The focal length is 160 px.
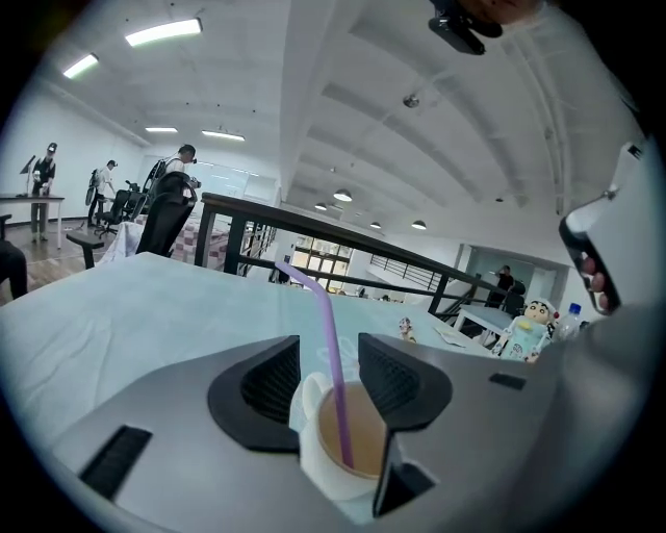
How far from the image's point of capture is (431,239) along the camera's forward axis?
5.637m

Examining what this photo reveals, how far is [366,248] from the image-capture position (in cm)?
77.4

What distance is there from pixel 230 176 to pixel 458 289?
734.6cm

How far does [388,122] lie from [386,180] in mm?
2523

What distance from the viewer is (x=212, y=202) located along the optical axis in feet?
1.684

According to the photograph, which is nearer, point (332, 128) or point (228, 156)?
point (332, 128)

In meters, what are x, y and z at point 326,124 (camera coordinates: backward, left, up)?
(-2.908, 0.126, 3.189)

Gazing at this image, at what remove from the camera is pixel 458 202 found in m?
4.387

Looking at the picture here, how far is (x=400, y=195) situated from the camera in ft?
18.032

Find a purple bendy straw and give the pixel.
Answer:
(335, 360)

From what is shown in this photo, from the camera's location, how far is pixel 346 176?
5278mm

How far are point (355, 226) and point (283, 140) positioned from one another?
19.808 ft

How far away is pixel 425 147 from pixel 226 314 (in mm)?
4333

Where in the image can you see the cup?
(364, 430)

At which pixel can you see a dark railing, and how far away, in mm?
(313,224), 666 mm

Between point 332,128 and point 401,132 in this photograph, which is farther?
point 332,128

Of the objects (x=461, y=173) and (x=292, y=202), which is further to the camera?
(x=292, y=202)

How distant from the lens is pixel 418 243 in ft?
20.077

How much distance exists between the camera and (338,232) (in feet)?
2.332

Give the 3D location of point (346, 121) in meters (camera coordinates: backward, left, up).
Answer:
(-2.684, -0.306, 3.052)
